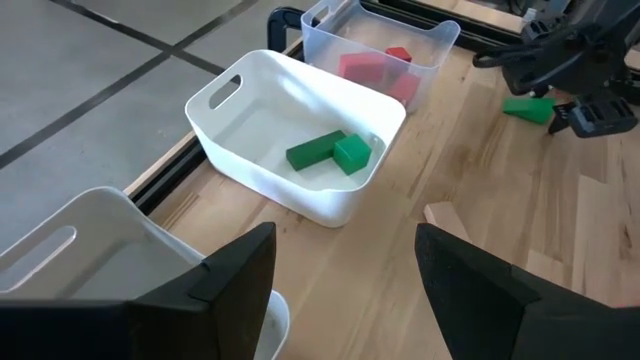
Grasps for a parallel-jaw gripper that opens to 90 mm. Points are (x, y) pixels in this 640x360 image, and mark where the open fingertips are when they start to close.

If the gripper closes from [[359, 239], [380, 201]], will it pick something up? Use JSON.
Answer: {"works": false, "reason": "slips"}

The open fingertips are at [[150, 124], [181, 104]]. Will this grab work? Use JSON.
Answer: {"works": false, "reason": "misses"}

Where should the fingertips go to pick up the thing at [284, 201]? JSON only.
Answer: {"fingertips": [[277, 147], [322, 179]]}

